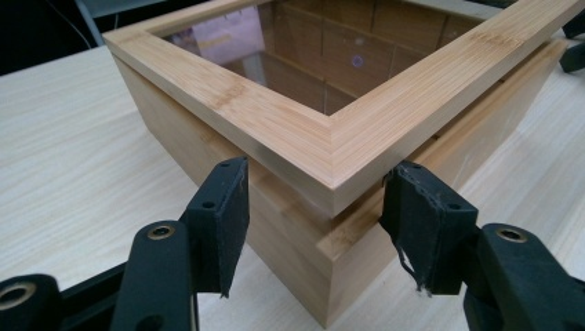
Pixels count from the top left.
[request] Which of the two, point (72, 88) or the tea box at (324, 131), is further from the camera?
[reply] Point (72, 88)
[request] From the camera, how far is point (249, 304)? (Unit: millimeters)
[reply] 163 mm
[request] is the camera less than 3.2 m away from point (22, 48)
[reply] Yes
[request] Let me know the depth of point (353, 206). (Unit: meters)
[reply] 0.098 m
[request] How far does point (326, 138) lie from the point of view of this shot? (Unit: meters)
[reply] 0.089 m
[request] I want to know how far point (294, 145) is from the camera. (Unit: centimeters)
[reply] 8.8 cm
